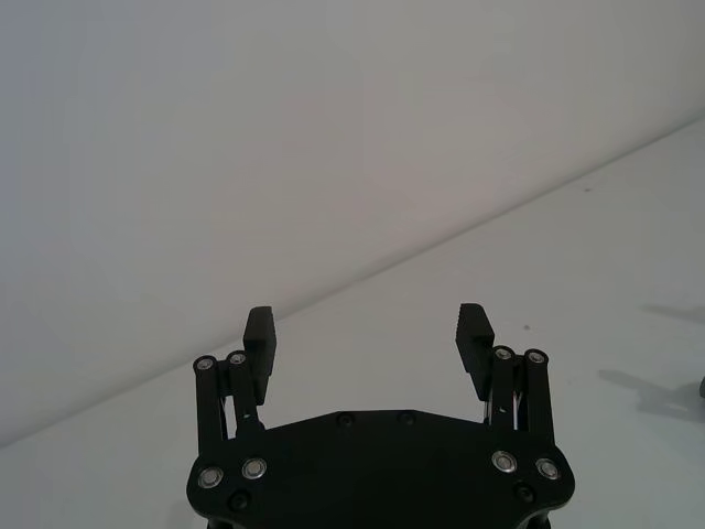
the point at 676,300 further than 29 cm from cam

yes

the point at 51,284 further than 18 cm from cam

yes

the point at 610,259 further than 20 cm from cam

yes

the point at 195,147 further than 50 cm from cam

no

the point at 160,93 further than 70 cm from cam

no

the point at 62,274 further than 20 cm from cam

yes

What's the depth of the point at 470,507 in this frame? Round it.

8 cm

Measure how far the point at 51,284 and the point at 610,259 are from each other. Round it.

51 cm

